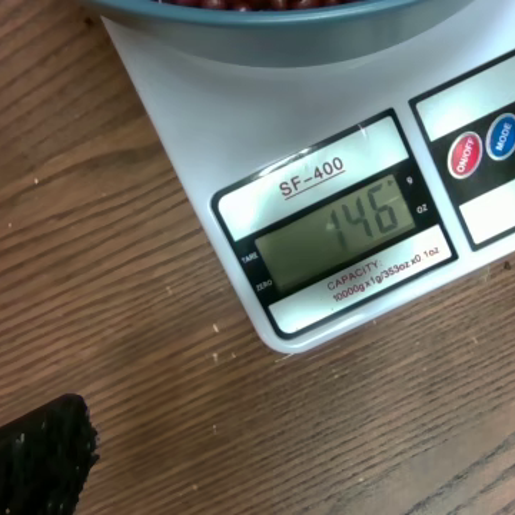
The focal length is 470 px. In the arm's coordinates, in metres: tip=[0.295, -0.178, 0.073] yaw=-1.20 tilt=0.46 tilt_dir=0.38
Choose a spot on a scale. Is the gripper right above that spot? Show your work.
Scale: pixel (384, 166)
Where the gripper would land: (319, 349)
Error right in the image ≈ 0.021 m
Error up in the image ≈ 0.066 m
Image right, in the arm's axes = (cos(yaw), sin(yaw)) = (cos(-1.20), sin(-1.20)) = (0.362, -0.932)
Image up, in the arm's axes = (-sin(yaw), cos(yaw)) = (0.932, 0.362)
Move = error right × image right + error up × image up = 0.021 × (0.362, -0.932) + 0.066 × (0.932, 0.362) = (0.069, 0.004) m
New position = tip + move = (0.295, -0.178) + (0.069, 0.004) = (0.364, -0.174) m
Length of the move = √(0.069² + 0.004²) = 0.069 m
Lined up (within 0.02 m)? 0.069 ≥ 0.02, so no
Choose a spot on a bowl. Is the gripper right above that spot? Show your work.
Bowl: pixel (183, 23)
Where the gripper would land: (319, 349)
Error right in the image ≈ -0.021 m
Error up in the image ≈ 0.072 m
Image right, in the arm's axes = (cos(yaw), sin(yaw)) = (cos(-1.20), sin(-1.20)) = (0.362, -0.932)
Image up, in the arm's axes = (-sin(yaw), cos(yaw)) = (0.932, 0.362)
Move = error right × image right + error up × image up = -0.021 × (0.362, -0.932) + 0.072 × (0.932, 0.362) = (0.060, 0.046) m
New position = tip + move = (0.295, -0.178) + (0.060, 0.046) = (0.355, -0.132) m
Length of the move = √(0.060² + 0.046²) = 0.076 m
Lined up (within 0.02 m)? 0.076 ≥ 0.02, so no
